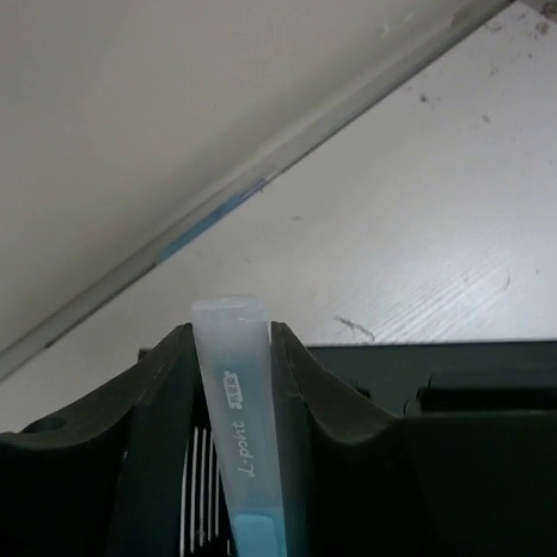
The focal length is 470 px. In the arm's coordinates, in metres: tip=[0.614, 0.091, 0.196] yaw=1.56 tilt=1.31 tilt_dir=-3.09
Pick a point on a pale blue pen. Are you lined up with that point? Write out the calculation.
Pale blue pen: pixel (230, 324)
Spot straight below the gripper: (233, 334)
Offset right in the picture: about 0.000 m
Offset up in the picture: about 0.003 m
Picture right, in the arm's axes = (cos(yaw), sin(yaw)) = (cos(1.56), sin(1.56)) = (0.011, 1.000)
Picture up, in the arm's axes = (-sin(yaw), cos(yaw)) = (-1.000, 0.011)
Move = offset right * picture right + offset up * picture up = 0.000 * (0.011, 1.000) + 0.003 * (-1.000, 0.011) = (-0.003, 0.000) m
Target = tip + move = (0.614, 0.091) + (-0.003, 0.000) = (0.611, 0.091) m
Length of the move = sqrt((-0.003)^2 + 0.000^2) = 0.003 m
Lined up (within 0.02 m)? 0.003 < 0.02, so yes
